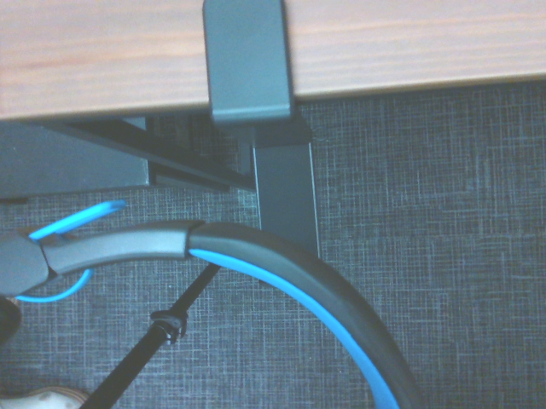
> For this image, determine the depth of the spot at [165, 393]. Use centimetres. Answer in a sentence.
Its depth is about 101 cm.
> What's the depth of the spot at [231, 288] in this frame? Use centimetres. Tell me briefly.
Around 99 cm.
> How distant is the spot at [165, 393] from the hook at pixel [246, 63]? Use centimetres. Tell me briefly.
Roughly 91 cm in a straight line.
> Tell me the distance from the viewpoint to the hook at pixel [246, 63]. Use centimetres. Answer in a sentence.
That's 24 cm.
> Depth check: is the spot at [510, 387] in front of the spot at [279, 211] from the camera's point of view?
No
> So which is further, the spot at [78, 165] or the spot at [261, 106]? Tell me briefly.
the spot at [78, 165]
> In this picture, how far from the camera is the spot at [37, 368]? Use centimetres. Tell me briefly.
Close to 106 cm.
